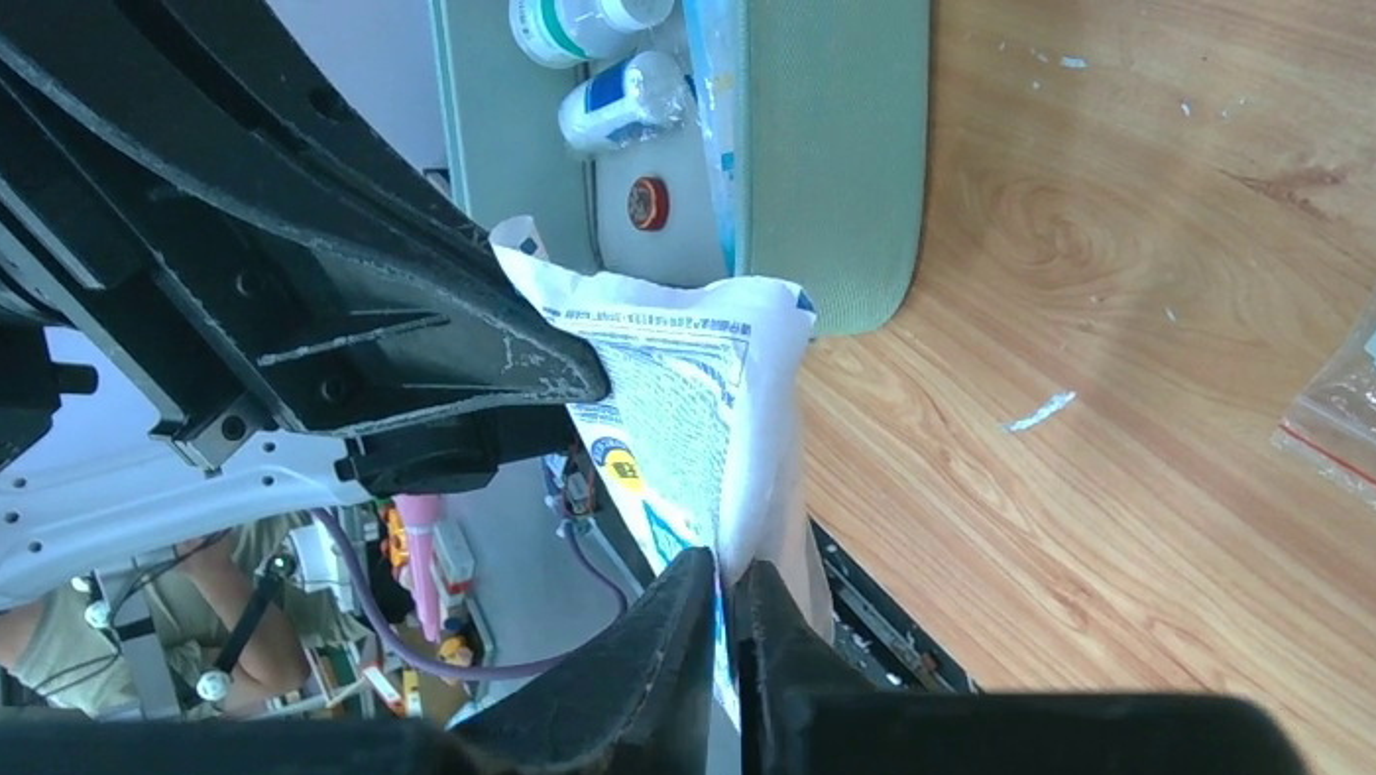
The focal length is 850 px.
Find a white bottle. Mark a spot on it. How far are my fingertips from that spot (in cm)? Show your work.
Where the fingertips would meet: at (724, 569), depth ≈ 14.9 cm
White bottle: at (630, 99), depth ≈ 37.3 cm
Forward = object depth − fingertip depth = 37.3 − 14.9 = 22.4 cm
Right of the fingertips ≈ -5.1 cm
Down from the fingertips ≈ -18.1 cm
Total distance = √(forward² + right² + down²) = √(22.4² + (-5.1)² + (-18.1)²) = 29.2 cm
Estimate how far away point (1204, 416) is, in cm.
23.5
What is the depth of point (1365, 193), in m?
0.193
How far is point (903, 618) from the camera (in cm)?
36.1
